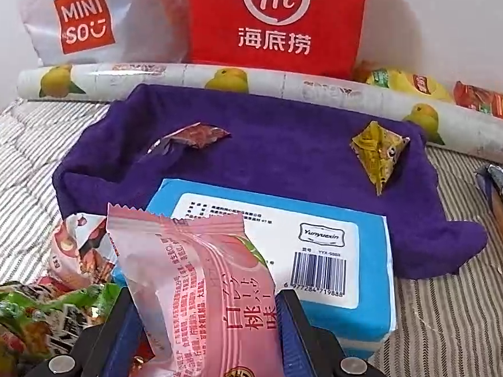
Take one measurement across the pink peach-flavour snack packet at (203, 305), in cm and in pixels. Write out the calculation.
Real size ≈ 4.1 cm
Opposite edges: (138, 311), (274, 299)
Size in the image = √((274 − 138)² + (311 − 299)²) = 137 px
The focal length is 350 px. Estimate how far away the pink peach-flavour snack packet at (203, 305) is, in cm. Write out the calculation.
Distance = focal length × real size / size in the image = 350 × 4.1 / 137 = 10.5 cm
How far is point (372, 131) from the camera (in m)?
0.302
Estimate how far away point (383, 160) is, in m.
0.311
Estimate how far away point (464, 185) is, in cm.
34.2
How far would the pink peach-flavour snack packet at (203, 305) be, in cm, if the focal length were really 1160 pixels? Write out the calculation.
Distance = focal length × real size / size in the image = 1160 × 4.1 / 137 = 34.7 cm
